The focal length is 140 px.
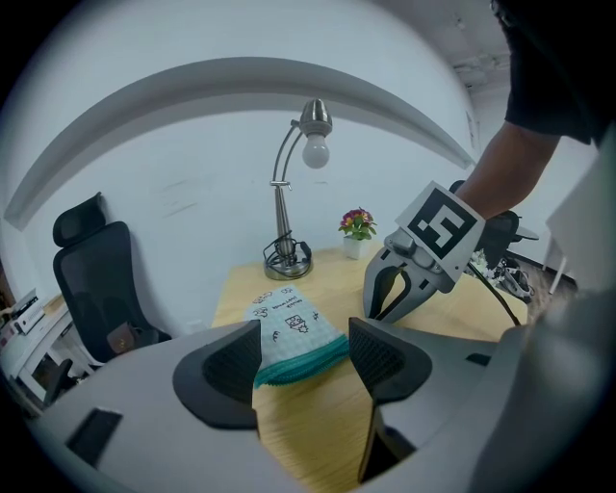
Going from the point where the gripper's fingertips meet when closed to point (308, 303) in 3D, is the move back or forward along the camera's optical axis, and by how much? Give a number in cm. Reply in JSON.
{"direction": "forward", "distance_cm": 11.3}

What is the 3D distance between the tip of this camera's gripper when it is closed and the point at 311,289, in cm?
22.3

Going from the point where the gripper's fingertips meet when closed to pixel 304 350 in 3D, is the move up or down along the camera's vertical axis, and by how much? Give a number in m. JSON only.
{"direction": "down", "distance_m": 0.056}

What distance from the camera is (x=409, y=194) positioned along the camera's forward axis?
0.970 m

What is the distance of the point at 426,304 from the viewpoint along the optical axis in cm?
22.9

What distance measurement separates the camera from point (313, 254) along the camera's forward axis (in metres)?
0.530

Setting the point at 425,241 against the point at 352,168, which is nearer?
the point at 425,241

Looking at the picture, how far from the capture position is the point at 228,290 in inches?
13.65

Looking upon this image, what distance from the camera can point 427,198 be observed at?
125 mm

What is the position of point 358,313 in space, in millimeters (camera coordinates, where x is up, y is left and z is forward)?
(-119, -91, 242)

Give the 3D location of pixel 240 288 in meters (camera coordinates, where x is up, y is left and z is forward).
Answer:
(-0.107, 0.178, 0.353)

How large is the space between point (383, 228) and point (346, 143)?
1.971ft

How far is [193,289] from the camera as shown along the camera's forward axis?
573 mm

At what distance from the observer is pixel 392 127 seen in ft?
2.414

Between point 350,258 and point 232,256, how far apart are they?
0.501 metres

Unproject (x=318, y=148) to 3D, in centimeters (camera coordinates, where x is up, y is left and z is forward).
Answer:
(16.9, -1.7, 21.9)

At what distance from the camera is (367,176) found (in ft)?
2.515

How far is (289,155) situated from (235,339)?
1.231 ft

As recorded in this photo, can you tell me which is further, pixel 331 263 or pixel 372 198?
pixel 372 198

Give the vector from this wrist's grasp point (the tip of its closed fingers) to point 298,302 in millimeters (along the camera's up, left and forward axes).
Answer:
(-32, 22, 106)

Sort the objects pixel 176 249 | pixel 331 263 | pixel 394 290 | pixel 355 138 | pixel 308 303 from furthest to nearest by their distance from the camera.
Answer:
1. pixel 355 138
2. pixel 176 249
3. pixel 331 263
4. pixel 394 290
5. pixel 308 303

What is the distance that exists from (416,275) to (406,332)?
0.409 ft

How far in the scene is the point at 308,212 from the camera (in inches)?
27.27

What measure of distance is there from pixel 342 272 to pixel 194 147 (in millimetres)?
712

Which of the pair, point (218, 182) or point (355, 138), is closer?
point (218, 182)

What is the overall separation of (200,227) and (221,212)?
112 millimetres

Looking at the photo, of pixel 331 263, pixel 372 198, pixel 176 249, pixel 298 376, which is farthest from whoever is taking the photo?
pixel 372 198
